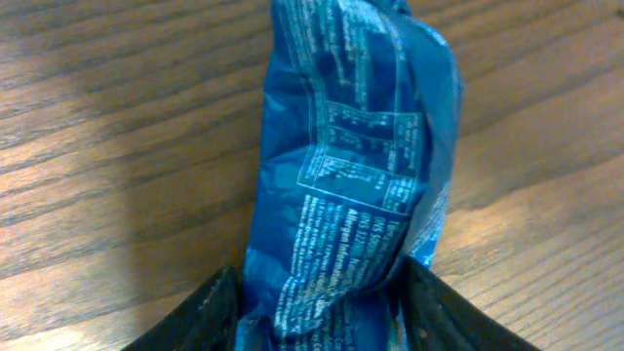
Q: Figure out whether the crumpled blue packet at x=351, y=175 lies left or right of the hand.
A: Right.
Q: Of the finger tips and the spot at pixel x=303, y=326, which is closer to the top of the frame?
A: The finger tips.
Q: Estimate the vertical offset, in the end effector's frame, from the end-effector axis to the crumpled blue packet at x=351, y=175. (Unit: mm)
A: 40 millimetres up.
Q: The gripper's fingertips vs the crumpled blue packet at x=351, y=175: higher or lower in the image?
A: Lower.
